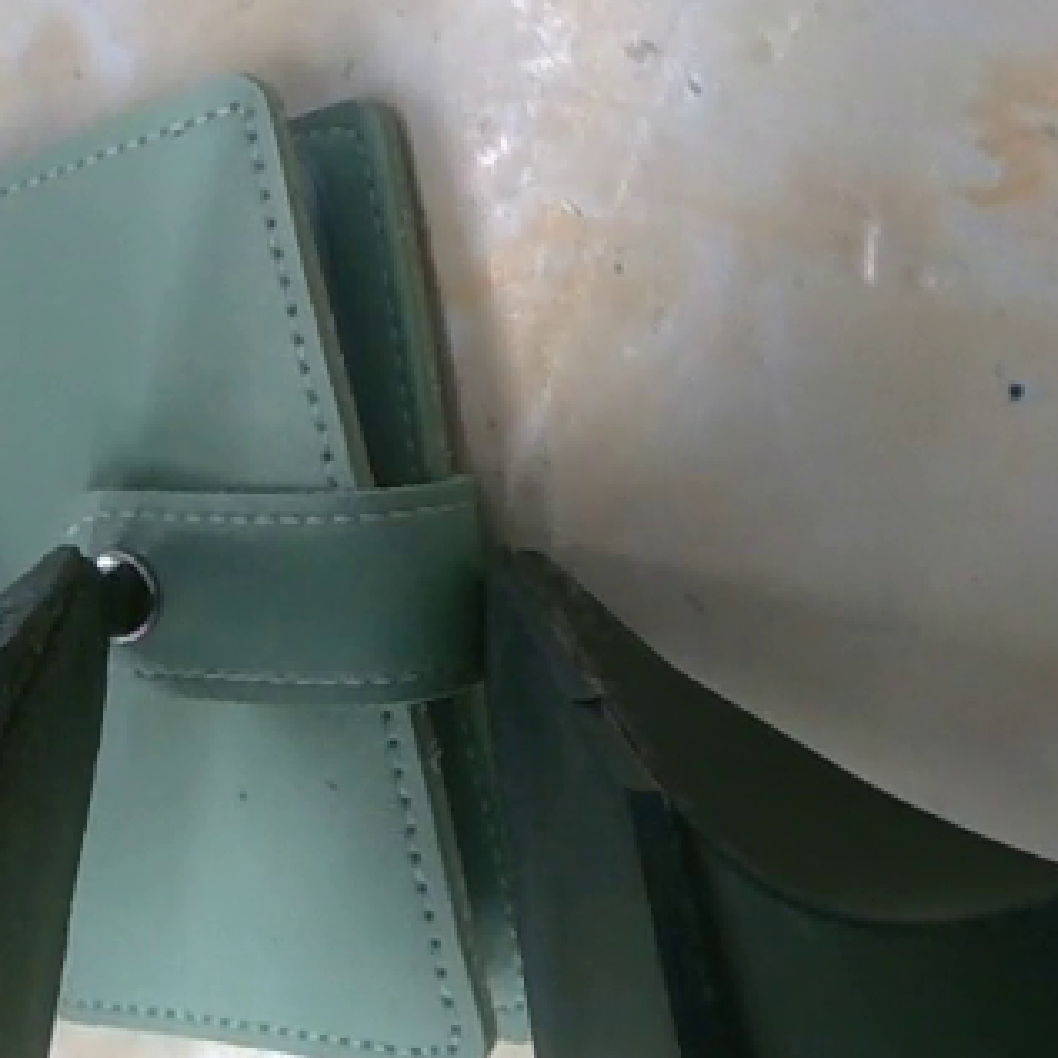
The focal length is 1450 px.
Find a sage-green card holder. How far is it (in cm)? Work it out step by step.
Position in the image: (145, 298)
Edges: (115, 122), (303, 1052)
Span in the image = √((303 - 115)² + (1052 - 122)²) = 949 px
Real span ≈ 10.4 cm
Depth = focal length × real span / span in the image = 1450 × 10.4 / 949 = 15.9 cm
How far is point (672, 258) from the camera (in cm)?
13.8
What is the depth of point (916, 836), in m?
0.077
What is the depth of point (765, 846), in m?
0.074
